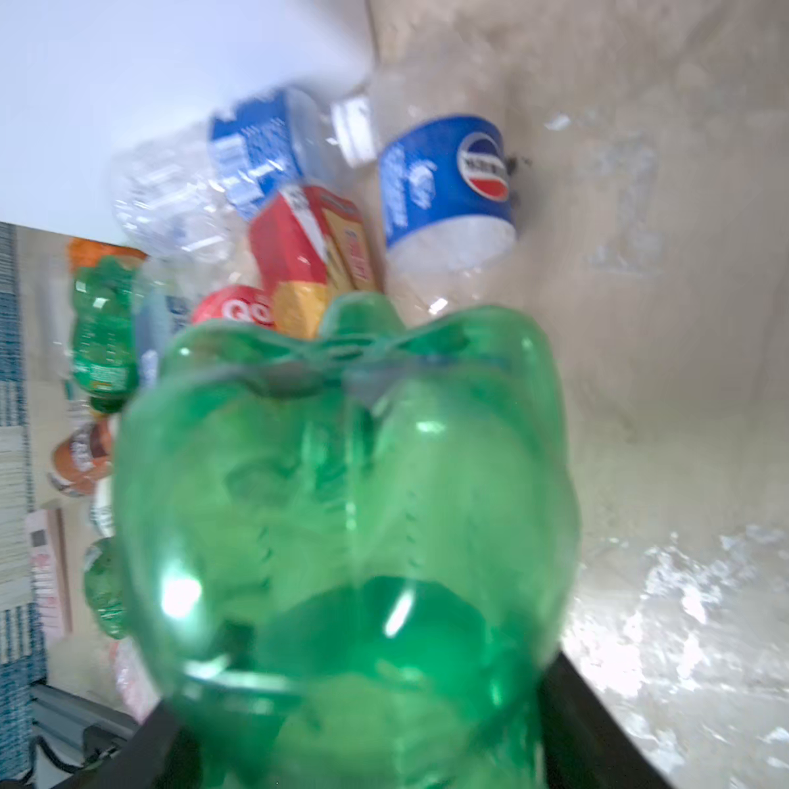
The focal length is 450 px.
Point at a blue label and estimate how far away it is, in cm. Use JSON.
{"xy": [444, 168], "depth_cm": 18.1}
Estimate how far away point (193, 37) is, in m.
0.217
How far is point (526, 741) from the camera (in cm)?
7.0
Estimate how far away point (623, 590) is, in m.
0.188
